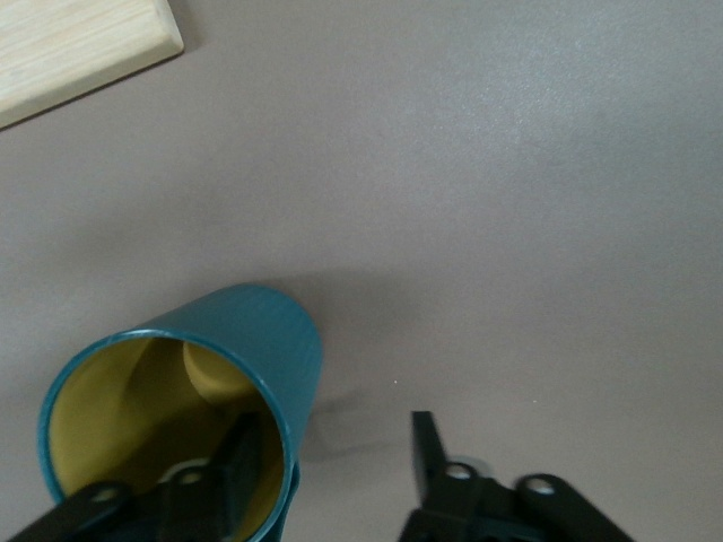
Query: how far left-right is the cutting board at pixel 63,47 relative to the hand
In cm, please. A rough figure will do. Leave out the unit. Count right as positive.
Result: -12
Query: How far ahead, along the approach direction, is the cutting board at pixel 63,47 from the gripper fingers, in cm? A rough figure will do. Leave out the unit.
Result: 5
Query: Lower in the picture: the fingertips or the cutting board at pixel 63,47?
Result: the fingertips
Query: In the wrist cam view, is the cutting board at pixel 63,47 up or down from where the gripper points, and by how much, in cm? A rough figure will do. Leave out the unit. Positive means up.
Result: 15
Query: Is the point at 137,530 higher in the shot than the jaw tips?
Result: no
